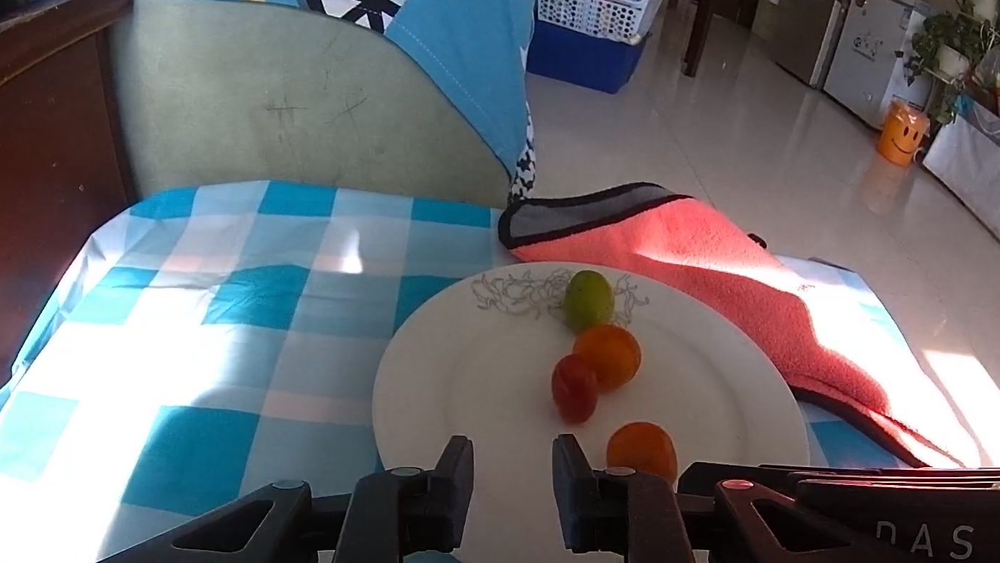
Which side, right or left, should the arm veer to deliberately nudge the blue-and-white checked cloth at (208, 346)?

left

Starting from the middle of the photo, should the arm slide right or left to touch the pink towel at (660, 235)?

right

